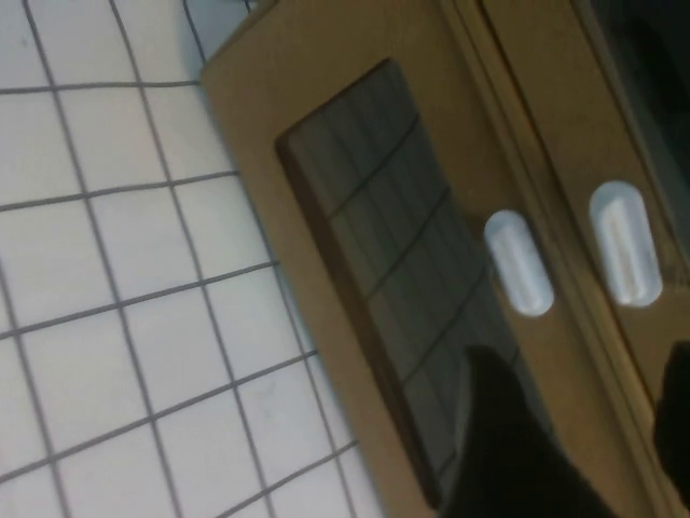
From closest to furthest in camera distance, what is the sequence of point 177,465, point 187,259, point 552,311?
point 552,311
point 177,465
point 187,259

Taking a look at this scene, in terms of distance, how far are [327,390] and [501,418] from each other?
9.83 inches

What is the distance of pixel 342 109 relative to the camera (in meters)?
0.28

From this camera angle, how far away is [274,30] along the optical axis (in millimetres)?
290

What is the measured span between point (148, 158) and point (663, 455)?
0.26 m

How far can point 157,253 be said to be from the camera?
0.30 m

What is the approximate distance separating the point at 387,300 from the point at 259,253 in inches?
2.98

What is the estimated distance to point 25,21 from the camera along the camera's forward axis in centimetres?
29.3

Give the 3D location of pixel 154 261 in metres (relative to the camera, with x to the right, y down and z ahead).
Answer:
(-0.082, -0.002, 0.295)

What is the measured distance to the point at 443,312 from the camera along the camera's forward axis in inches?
10.90

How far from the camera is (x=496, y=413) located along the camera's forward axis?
0.287 feet

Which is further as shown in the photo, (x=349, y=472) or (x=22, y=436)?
(x=349, y=472)

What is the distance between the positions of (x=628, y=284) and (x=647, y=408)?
47 mm

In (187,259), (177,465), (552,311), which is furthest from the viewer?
(187,259)

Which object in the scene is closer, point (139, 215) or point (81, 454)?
point (81, 454)

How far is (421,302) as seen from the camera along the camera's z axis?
0.28 meters

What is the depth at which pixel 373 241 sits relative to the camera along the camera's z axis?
0.29m

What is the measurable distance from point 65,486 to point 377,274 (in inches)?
5.95

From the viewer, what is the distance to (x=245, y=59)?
30.7 cm

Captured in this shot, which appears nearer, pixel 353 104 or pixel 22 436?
pixel 22 436

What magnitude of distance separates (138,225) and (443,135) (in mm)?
142

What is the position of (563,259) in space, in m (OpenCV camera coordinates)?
(0.080, -0.002, 0.230)

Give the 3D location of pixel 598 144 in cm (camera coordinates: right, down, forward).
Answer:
(8.4, -3.9, 21.1)
